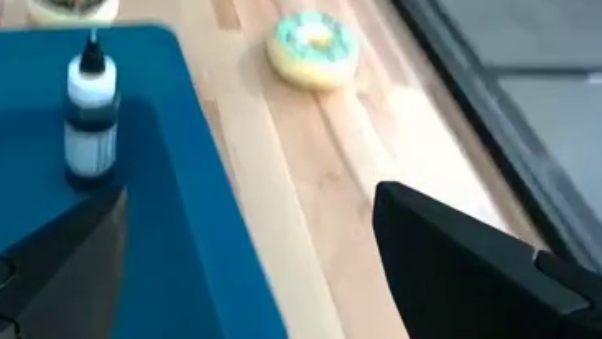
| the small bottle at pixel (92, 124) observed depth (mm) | 295 |
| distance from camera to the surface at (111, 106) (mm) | 297 |
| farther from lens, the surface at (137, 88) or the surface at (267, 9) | surface at (267, 9) |
